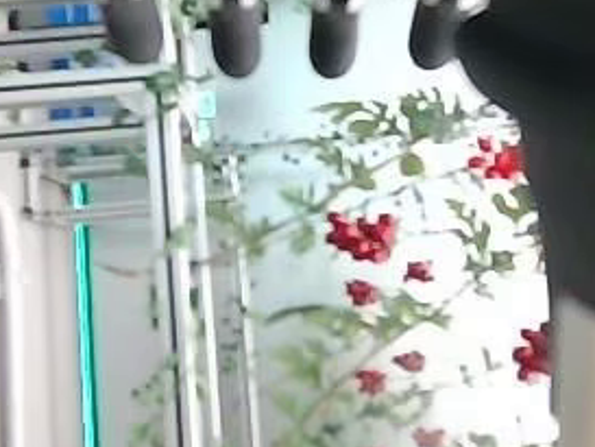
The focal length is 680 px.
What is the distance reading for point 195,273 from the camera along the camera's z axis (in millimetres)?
865

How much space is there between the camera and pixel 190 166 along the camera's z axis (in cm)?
89.9

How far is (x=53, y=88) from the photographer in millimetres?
926

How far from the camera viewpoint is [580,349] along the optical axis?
0.255ft

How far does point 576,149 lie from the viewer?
6.5 centimetres
